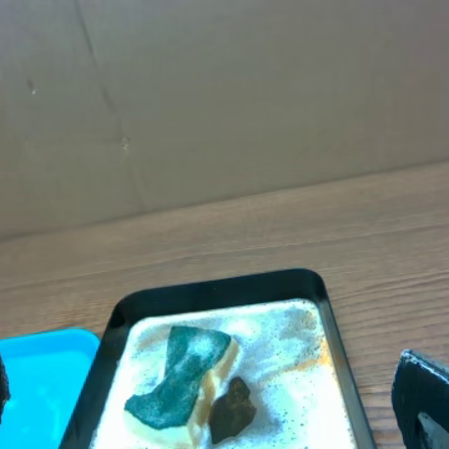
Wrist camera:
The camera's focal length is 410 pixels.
Q1. What's the forward offset of the smaller black tray at pixel <288, 284> from the fingertips along the tool axis?
A1. 23.8 centimeters

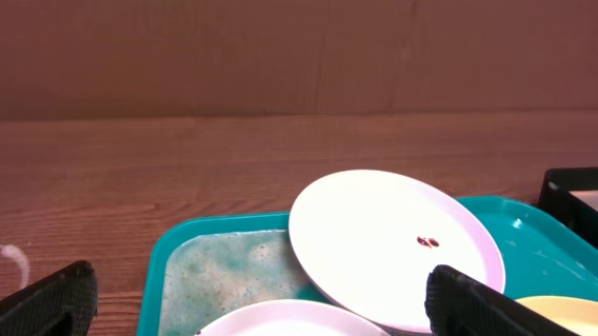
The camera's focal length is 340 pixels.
Q2. What's the forward offset of the tray at pixel <550, 257> from the fingertips along the tool axis?
A2. 18.3 centimeters

